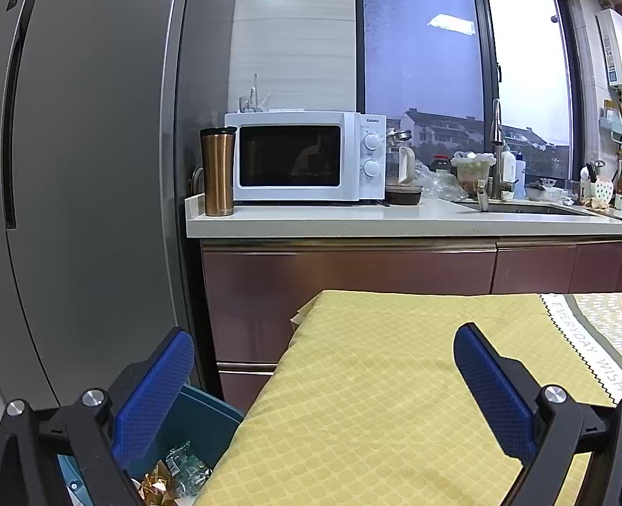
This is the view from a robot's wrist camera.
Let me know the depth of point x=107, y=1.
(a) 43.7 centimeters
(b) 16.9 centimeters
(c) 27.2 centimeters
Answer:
a
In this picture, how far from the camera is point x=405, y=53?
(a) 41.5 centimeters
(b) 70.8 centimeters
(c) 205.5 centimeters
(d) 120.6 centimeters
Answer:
d
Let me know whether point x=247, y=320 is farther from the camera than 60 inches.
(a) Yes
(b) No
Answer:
b
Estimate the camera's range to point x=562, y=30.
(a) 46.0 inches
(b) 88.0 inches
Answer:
a
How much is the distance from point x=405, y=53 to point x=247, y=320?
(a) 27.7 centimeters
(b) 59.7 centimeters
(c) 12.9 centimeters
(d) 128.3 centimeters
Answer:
d
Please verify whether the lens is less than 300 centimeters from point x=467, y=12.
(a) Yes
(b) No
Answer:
a
